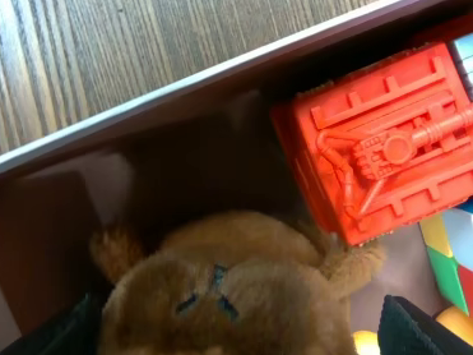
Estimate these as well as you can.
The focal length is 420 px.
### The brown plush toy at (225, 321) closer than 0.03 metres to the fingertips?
yes

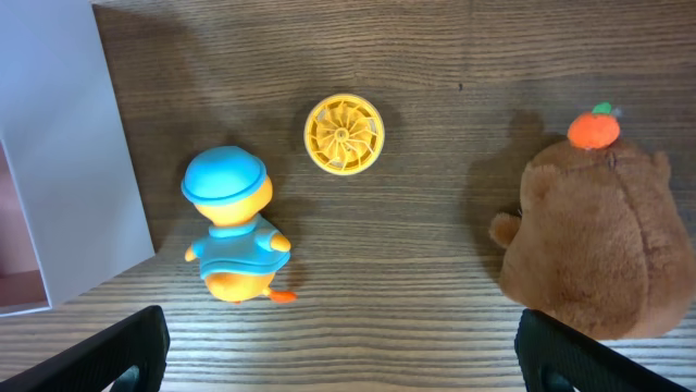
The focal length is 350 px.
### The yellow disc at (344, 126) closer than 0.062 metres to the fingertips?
no

